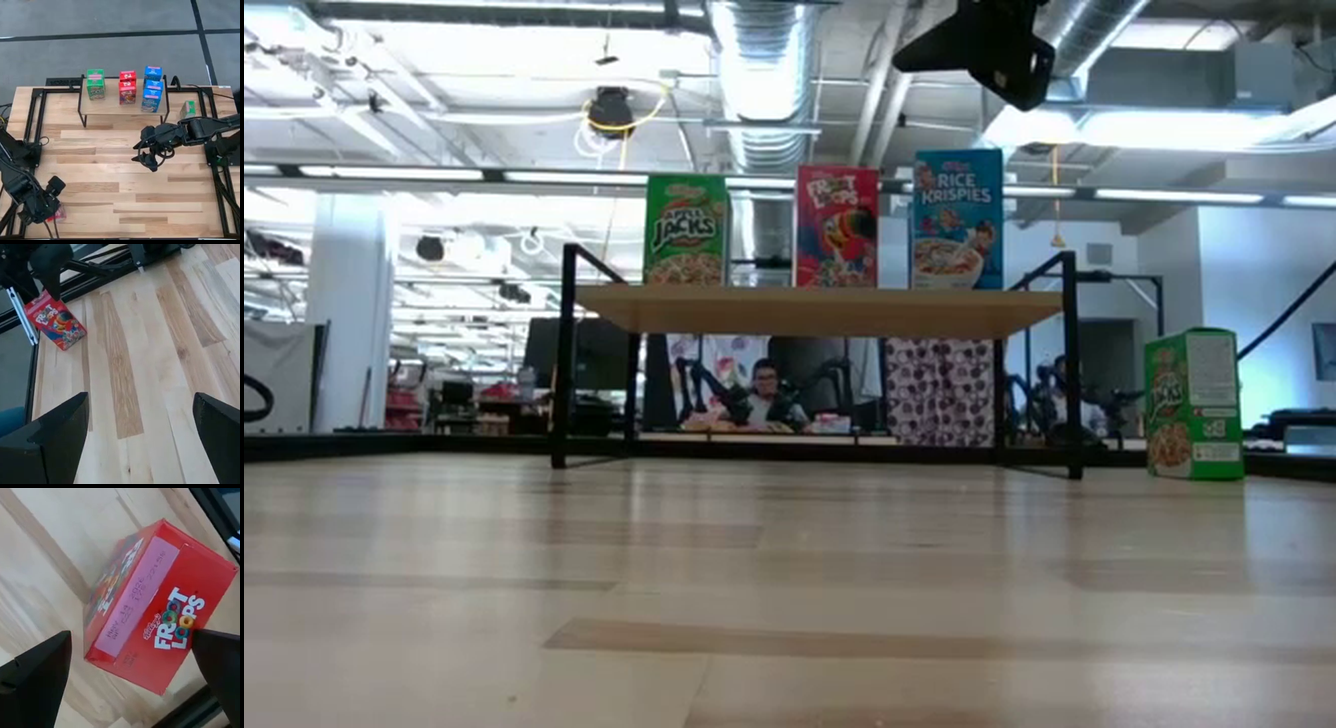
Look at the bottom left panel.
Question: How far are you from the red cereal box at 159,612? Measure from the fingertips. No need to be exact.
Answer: 2 cm.

